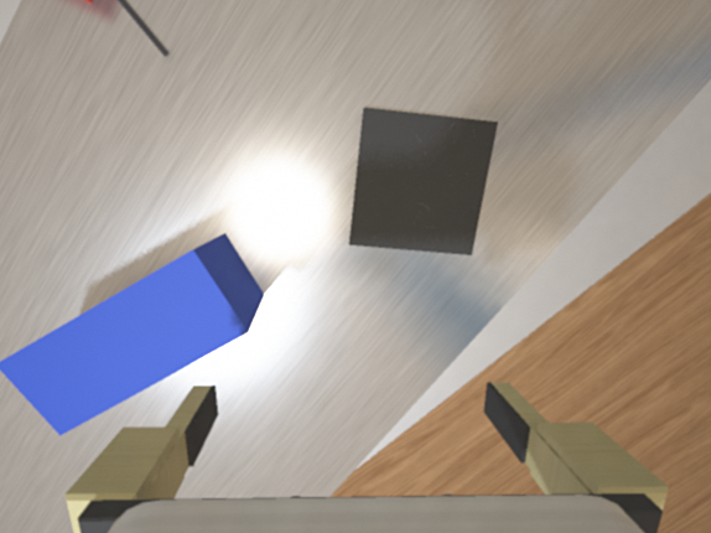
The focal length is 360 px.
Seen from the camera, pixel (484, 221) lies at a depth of 0.245 meters.
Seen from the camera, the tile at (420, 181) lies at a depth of 0.230 meters.
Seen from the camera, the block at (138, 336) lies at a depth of 0.167 meters.
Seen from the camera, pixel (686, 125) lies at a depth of 0.249 meters.
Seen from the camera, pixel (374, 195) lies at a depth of 0.228 meters.
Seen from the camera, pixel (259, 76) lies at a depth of 0.211 meters.
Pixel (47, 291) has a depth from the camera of 0.219 meters.
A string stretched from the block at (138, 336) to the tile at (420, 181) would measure 0.179 meters.
